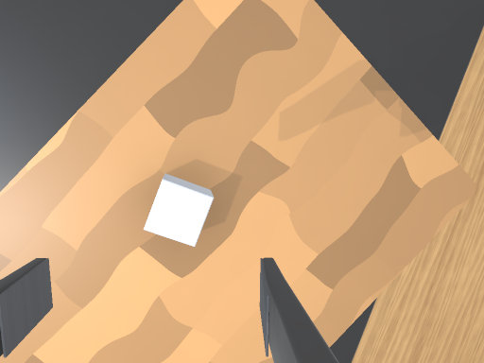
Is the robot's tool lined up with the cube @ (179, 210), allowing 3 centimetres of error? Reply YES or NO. YES
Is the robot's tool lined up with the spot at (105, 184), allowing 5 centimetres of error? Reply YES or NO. NO
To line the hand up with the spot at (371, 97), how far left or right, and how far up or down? right by 15 centimetres, up by 7 centimetres
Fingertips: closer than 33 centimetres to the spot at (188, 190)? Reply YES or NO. YES
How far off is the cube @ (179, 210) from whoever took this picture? 28 centimetres
